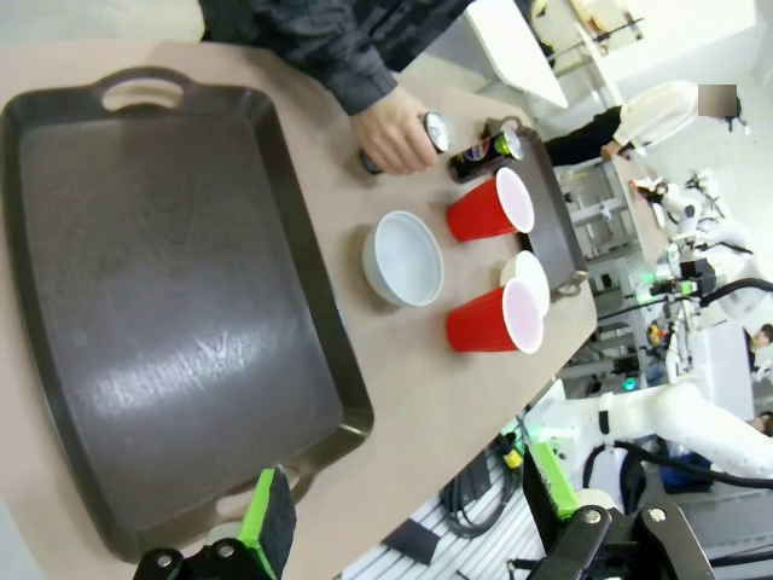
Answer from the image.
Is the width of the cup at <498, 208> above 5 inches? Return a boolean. False
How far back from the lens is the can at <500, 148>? Roughly 25.3 inches.
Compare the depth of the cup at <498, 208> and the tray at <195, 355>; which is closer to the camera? That's the tray.
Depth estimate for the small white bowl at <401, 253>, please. The small white bowl at <401, 253> sits about 22.0 inches away.
